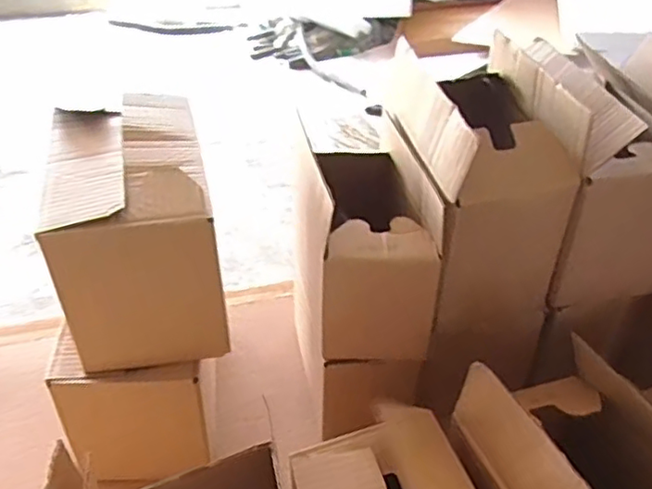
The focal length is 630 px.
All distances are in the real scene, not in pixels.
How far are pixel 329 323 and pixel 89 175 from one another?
249 millimetres

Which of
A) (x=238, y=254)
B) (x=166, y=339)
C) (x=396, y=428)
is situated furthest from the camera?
(x=238, y=254)

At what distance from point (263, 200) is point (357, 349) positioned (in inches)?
77.24

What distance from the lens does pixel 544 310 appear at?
0.656 meters

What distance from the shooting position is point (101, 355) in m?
0.562

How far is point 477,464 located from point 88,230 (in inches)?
14.03

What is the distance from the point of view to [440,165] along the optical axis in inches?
21.49

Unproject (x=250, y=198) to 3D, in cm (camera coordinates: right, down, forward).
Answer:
(-30.9, -18.8, 259.4)

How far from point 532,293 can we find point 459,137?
214mm

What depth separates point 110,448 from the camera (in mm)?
610

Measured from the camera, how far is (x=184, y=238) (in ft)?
1.647

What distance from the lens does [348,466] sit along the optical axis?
49.6 cm

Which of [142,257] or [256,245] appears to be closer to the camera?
[142,257]

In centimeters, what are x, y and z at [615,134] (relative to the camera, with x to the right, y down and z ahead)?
(26.3, -10.0, 55.6)

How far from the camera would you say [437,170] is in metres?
0.550

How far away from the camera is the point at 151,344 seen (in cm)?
55.7

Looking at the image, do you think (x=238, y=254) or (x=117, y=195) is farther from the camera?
(x=238, y=254)

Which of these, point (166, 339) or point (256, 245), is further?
point (256, 245)

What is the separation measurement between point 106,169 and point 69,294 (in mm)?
109

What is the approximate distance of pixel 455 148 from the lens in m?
0.519

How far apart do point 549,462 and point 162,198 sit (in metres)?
0.353

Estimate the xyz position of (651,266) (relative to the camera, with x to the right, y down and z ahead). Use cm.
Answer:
(35.1, 2.3, 65.8)

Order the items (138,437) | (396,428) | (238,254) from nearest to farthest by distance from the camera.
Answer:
(396,428), (138,437), (238,254)
